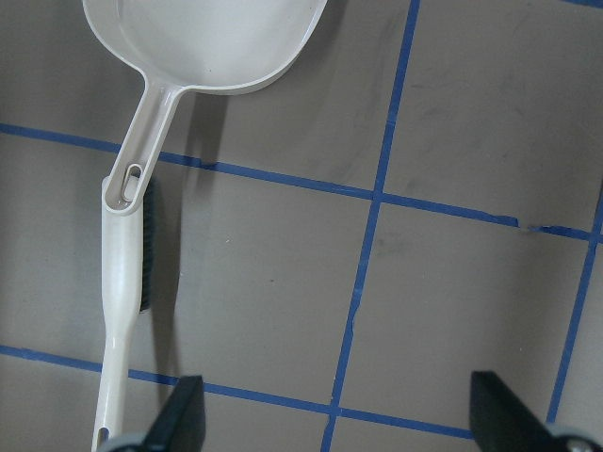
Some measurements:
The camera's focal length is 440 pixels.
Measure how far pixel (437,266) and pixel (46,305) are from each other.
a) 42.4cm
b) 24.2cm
a
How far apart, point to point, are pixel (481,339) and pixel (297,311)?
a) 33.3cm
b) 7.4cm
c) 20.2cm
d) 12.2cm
c
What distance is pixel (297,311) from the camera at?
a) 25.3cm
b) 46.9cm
b
